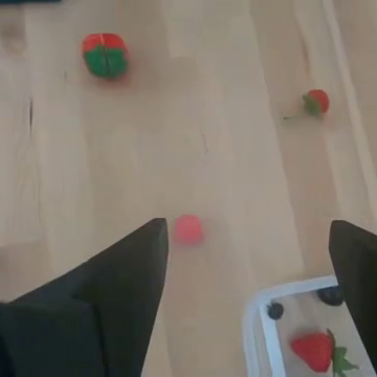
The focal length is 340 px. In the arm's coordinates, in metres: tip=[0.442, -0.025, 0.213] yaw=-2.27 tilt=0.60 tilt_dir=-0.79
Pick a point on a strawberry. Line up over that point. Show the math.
Strawberry: at (312, 351)
Spot straight below the gripper: (212, 261)
Offset right in the image ≈ 0.092 m
Offset up in the image ≈ -0.082 m
Image right, in the arm's axes = (cos(yaw), sin(yaw)) = (cos(-2.27), sin(-2.27)) = (-0.644, -0.765)
Image up, in the arm's axes = (-sin(yaw), cos(yaw)) = (0.765, -0.644)
Move = offset right × image right + offset up × image up = 0.092 × (-0.644, -0.765) + (-0.082) × (0.765, -0.644) = (-0.122, -0.018) m
Target = tip + move = (0.442, -0.025) + (-0.122, -0.018) = (0.320, -0.043) m
Length of the move = √((-0.122)² + (-0.018)²) = 0.123 m
Lined up to begin with (within 0.02 m)? 0.123 ≥ 0.02, so no
